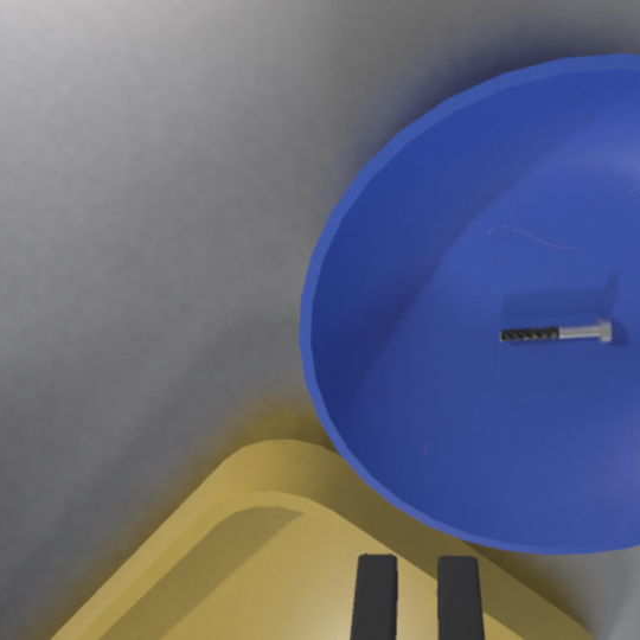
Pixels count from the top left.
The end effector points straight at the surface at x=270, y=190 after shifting 4.2 centimeters to the left and 3.7 centimeters up.
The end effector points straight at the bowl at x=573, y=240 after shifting 4.2 centimeters to the right and 2.6 centimeters up.
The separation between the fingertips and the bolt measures 9.6 centimeters.
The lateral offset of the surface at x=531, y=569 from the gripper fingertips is 4.4 centimeters to the right.
